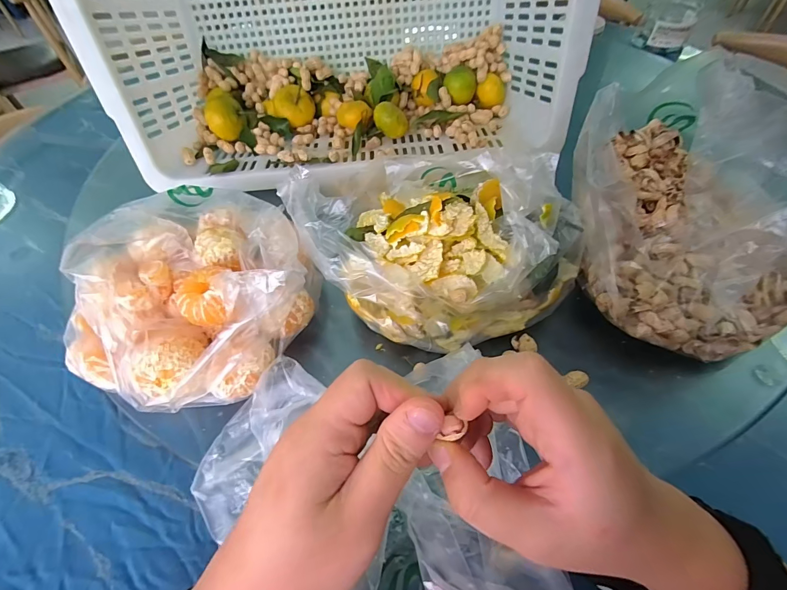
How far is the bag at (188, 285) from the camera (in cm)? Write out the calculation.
Edges: (62, 272), (318, 274)
Real span ≈ 22.9 cm
Apparent span = √((318 − 62)² + (274 − 272)²) = 256 px
Focal length ≈ 370 px
Depth = focal length × real span / apparent span = 370 × 22.9 / 256 = 33.1 cm
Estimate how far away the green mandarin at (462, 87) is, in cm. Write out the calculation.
Edges: (460, 65), (460, 105)
Real span ≈ 5.6 cm
Apparent span = 105 − 65 = 40 px
Depth = focal length × real span / apparent span = 370 × 5.6 / 40 = 51.8 cm
